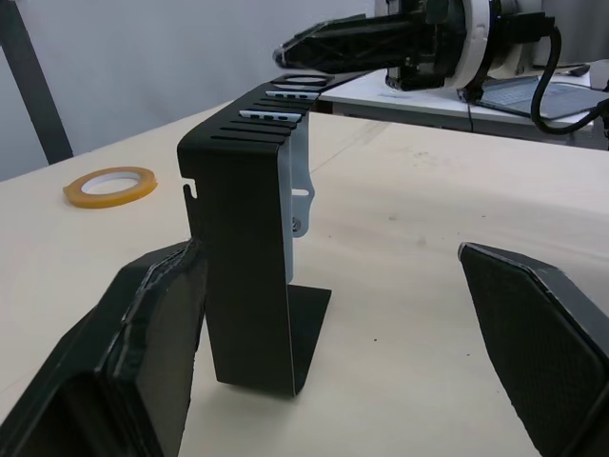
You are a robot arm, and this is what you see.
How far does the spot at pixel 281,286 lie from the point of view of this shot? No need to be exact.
Somewhere near 17 cm.
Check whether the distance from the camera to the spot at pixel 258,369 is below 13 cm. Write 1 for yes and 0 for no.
0
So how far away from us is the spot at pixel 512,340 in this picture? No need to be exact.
The camera is 8 cm from the spot at pixel 512,340.
